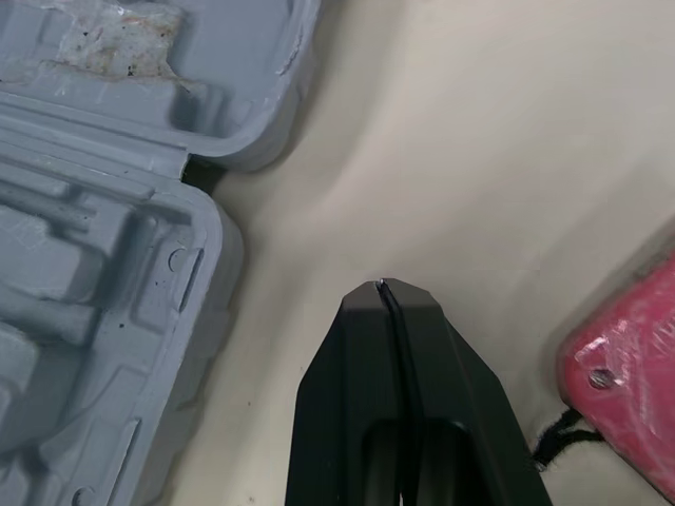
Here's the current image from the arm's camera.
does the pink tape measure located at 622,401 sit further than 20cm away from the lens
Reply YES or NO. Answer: NO
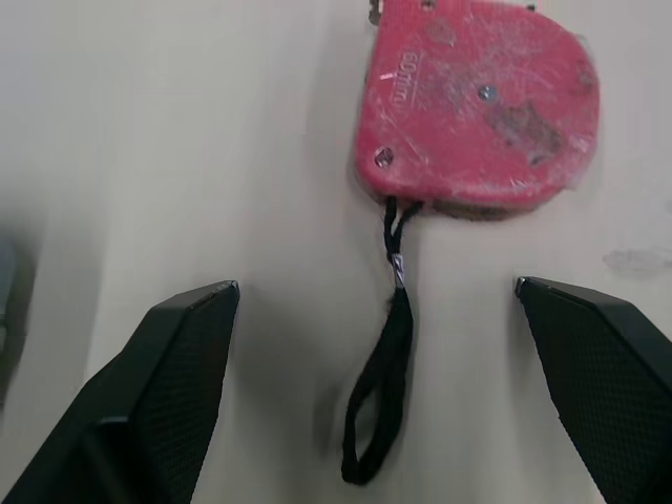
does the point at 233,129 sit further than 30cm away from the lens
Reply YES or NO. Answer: NO
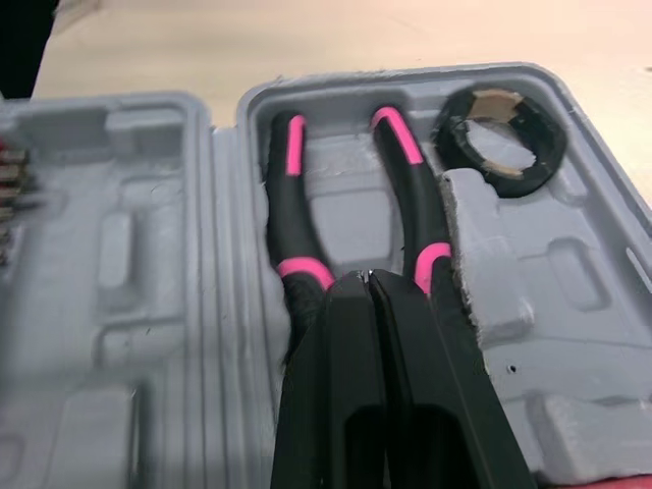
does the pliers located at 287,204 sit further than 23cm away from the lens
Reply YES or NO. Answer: NO
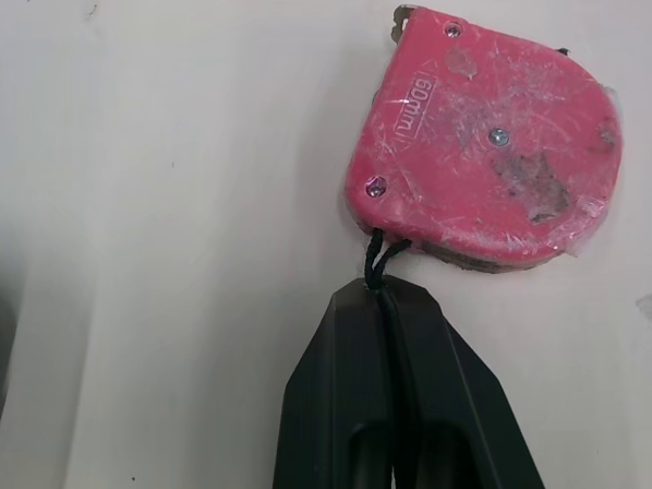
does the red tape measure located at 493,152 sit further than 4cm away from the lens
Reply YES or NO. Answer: YES
